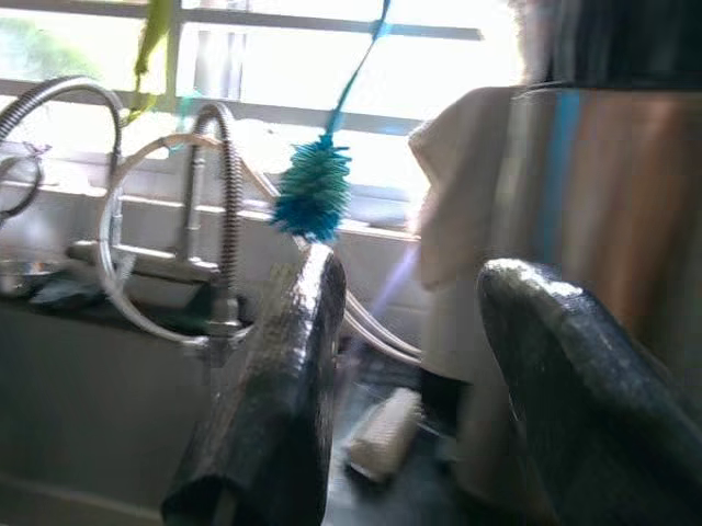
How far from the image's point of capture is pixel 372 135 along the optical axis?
516 millimetres

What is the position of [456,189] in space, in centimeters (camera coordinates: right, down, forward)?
(7.9, -5.1, 33.6)

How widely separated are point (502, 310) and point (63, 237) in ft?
2.00

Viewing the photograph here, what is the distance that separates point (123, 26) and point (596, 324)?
0.65 meters

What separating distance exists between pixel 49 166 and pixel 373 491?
22.12 inches

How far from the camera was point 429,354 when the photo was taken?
37.4 centimetres

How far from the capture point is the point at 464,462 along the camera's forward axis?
0.27 m

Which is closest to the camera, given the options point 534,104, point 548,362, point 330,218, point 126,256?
point 548,362

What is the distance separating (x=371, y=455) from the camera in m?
0.27

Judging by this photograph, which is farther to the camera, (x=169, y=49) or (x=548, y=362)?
(x=169, y=49)

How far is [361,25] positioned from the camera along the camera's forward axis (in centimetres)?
49.0

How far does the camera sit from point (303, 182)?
350mm

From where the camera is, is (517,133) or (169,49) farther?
(169,49)

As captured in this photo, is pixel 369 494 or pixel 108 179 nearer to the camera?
pixel 369 494

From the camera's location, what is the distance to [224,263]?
1.156 ft

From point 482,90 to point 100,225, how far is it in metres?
0.42

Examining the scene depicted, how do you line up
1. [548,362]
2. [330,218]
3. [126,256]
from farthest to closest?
[126,256] → [330,218] → [548,362]

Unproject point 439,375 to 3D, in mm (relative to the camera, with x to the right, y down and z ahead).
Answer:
(73, 101, 372)

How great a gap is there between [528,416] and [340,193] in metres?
0.28

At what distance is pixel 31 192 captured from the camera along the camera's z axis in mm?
538

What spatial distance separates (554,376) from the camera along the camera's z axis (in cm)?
6.6

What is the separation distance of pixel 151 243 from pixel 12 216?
18.9 cm

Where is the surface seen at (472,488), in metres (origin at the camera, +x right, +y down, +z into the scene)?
(0.070, 0.136, 0.257)
